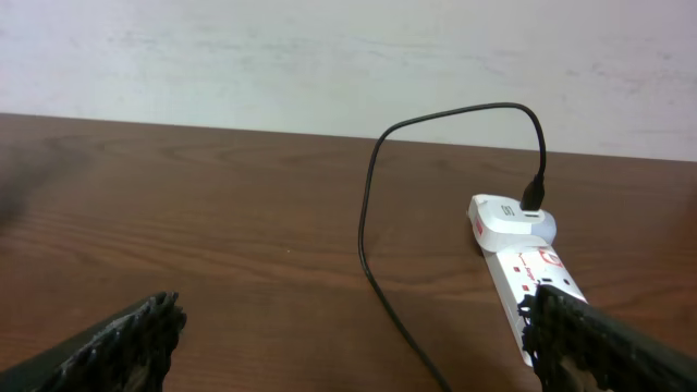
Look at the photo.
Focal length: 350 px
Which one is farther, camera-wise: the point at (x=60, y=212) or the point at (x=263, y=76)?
point at (x=263, y=76)

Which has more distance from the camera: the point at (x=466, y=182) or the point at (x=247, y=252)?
point at (x=466, y=182)

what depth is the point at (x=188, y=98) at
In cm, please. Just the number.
61

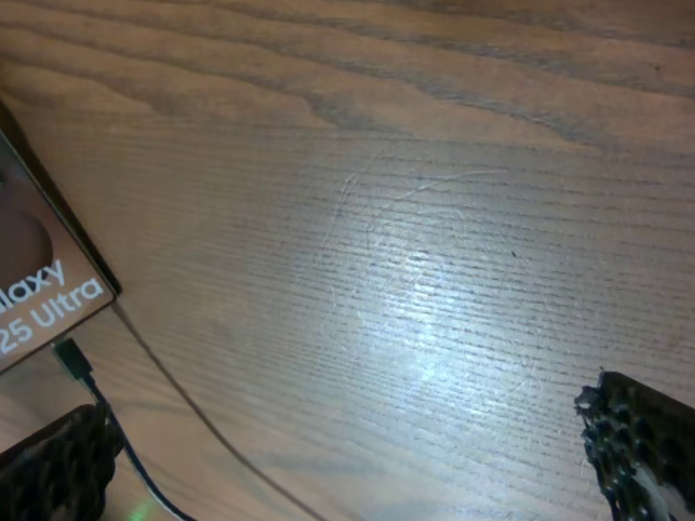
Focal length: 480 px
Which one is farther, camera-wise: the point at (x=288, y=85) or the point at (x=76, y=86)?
point at (x=76, y=86)

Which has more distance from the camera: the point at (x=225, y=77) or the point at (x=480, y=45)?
point at (x=225, y=77)

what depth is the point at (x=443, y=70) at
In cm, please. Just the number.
17

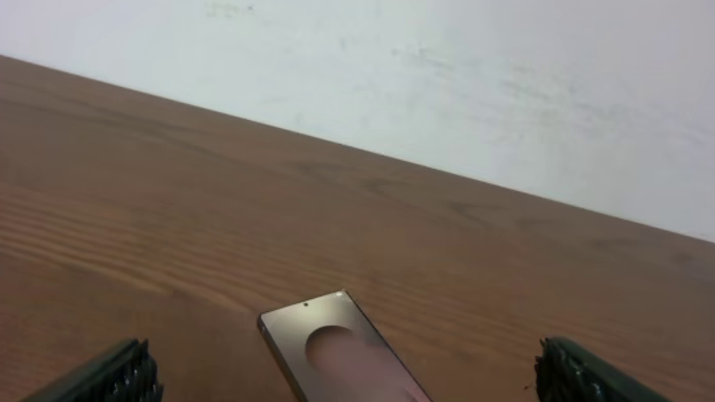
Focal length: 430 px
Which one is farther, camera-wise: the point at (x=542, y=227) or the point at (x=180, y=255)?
point at (x=542, y=227)

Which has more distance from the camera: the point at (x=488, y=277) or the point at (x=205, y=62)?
point at (x=205, y=62)

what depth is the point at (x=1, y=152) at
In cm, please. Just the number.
39

